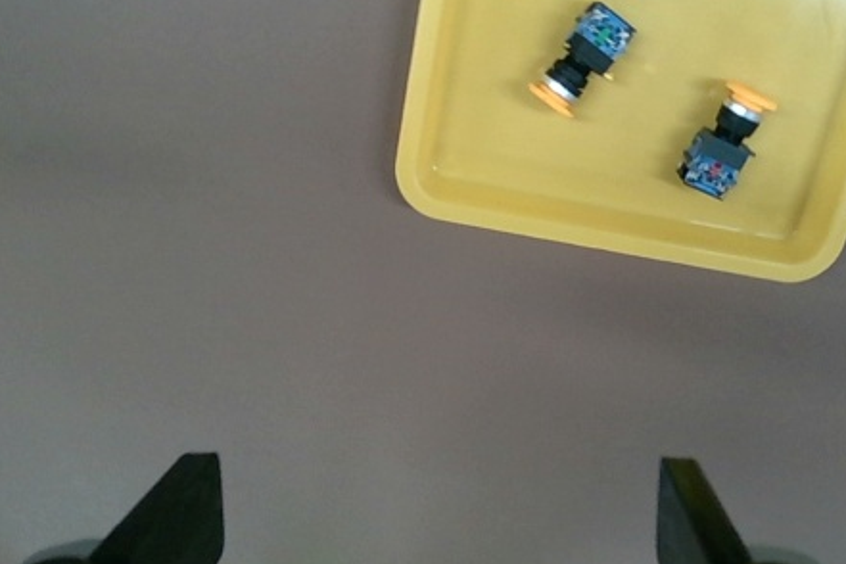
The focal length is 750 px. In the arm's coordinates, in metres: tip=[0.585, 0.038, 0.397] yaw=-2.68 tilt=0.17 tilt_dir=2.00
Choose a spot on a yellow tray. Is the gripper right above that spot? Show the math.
Yellow tray: pixel (453, 29)
Where the gripper would land: (478, 134)
Gap right in the image: about -0.017 m
Gap up in the image: about 0.076 m
Image right, in the arm's axes = (cos(yaw), sin(yaw)) = (cos(-2.68), sin(-2.68)) = (-0.895, -0.445)
Image up, in the arm's axes = (-sin(yaw), cos(yaw)) = (0.445, -0.895)
Move = gap right * image right + gap up * image up = -0.017 * (-0.895, -0.445) + 0.076 * (0.445, -0.895) = (0.049, -0.060) m
New position = tip + move = (0.585, 0.038) + (0.049, -0.060) = (0.634, -0.022) m
Distance to move = sqrt(0.049^2 + (-0.060)^2) = 0.077 m
Lined up (within 0.02 m)? 0.077 >= 0.02, so no
